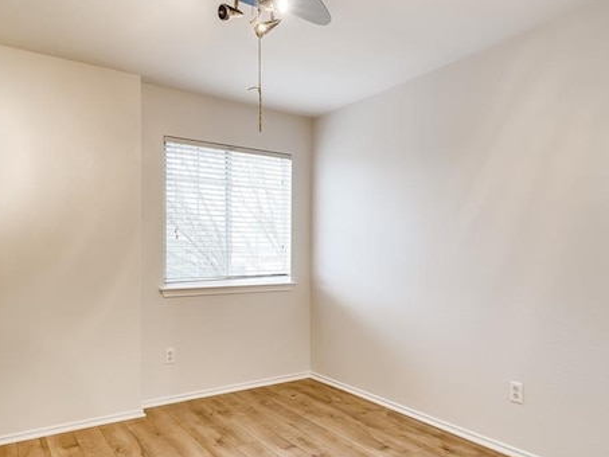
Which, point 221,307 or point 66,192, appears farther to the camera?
point 221,307

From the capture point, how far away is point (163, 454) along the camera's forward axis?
8.36 feet

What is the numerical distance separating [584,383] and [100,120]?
3.25 meters

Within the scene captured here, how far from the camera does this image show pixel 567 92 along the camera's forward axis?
2.47 meters

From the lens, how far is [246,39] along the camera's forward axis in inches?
106

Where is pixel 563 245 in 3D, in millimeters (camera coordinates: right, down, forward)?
(1345, 91, 2435)

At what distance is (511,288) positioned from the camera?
2.67 meters

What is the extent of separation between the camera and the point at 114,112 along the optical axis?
10.3ft

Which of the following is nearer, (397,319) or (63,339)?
(63,339)

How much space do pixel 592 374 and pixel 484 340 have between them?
1.99 feet

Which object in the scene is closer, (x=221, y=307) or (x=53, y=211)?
(x=53, y=211)

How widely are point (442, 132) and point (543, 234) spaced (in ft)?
3.17

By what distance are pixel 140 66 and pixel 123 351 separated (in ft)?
6.36

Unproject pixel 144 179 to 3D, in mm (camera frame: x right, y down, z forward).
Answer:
(-1190, -361, 3383)

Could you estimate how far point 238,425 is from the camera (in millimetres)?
3017

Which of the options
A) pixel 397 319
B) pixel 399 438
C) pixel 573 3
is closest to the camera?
pixel 573 3

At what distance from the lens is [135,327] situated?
316 centimetres

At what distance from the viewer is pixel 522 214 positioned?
8.64 feet

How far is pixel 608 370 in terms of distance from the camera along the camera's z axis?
225cm

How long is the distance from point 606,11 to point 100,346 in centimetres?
345

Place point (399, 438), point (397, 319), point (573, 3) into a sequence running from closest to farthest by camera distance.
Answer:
point (573, 3) < point (399, 438) < point (397, 319)

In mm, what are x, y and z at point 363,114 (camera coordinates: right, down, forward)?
(472, -911, 3771)

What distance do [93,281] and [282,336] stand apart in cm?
174
